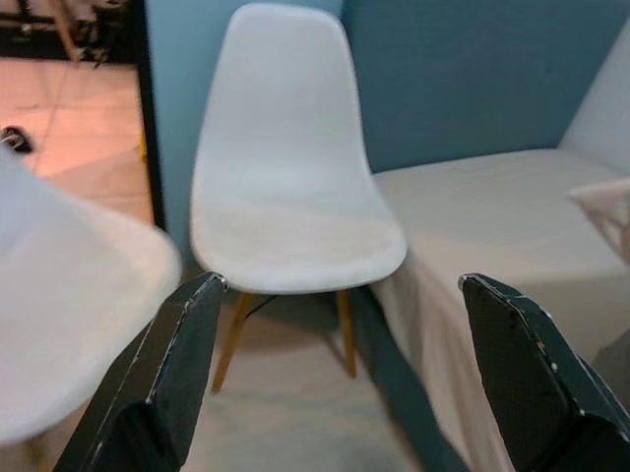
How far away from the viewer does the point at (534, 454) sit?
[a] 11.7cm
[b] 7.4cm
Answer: [b]
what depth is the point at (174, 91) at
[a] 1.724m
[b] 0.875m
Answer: [b]
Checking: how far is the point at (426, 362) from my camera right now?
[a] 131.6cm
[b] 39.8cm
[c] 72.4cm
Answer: [c]
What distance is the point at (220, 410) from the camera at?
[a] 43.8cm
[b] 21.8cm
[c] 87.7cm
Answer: [c]
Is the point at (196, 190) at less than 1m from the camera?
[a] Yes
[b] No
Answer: [a]
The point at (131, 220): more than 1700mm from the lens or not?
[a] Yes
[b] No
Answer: [b]
